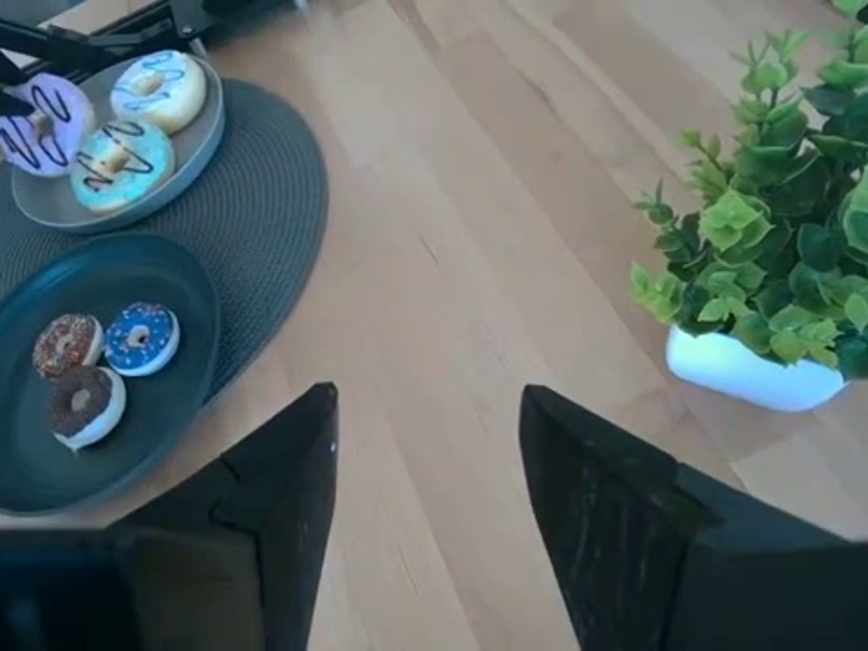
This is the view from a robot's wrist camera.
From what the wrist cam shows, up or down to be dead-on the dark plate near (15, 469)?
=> down
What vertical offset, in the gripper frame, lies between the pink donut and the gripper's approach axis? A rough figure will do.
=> up 34mm
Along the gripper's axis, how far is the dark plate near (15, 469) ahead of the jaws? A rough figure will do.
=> approximately 204mm
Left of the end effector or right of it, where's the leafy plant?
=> right
